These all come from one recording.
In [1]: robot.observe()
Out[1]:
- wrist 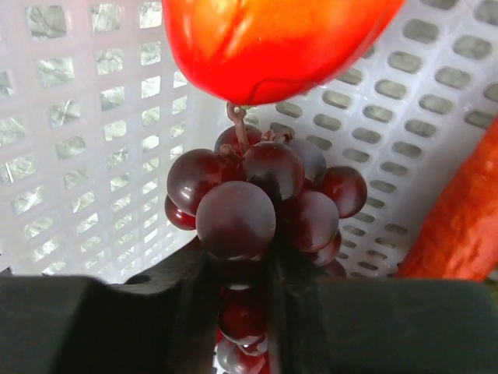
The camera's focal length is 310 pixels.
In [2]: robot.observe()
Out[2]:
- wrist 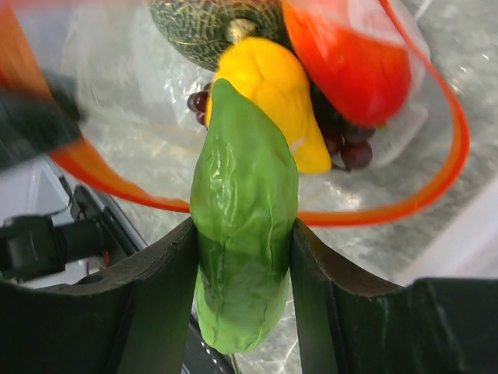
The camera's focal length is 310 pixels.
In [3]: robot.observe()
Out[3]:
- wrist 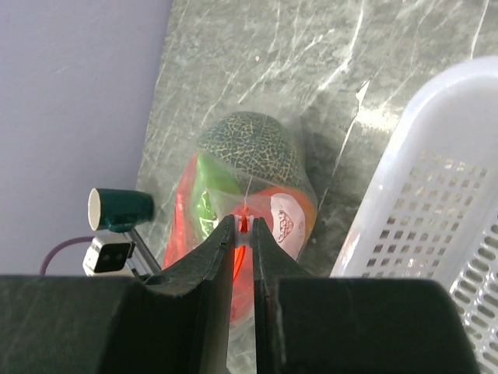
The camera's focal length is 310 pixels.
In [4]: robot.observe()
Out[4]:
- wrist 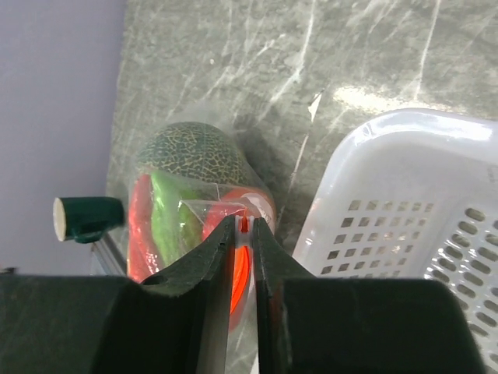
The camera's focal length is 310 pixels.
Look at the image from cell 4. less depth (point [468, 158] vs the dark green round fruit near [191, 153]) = point [468, 158]
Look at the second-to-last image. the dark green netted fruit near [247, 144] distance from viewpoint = 26 centimeters
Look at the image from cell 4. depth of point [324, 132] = 28 centimeters
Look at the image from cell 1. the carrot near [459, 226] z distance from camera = 10 centimeters
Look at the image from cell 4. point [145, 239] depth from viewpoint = 23 centimeters
